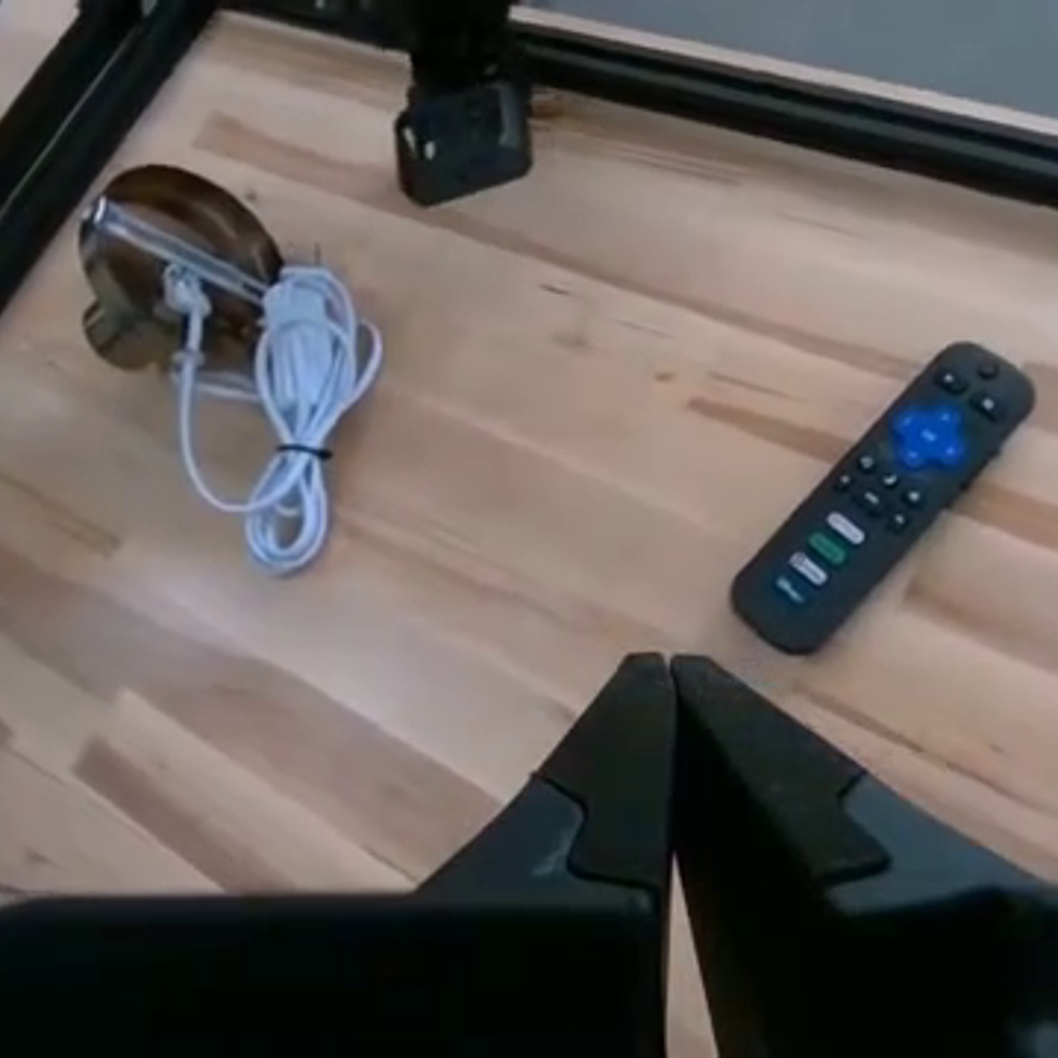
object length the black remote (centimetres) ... 14.0
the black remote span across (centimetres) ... 4.0
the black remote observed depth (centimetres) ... 35.8
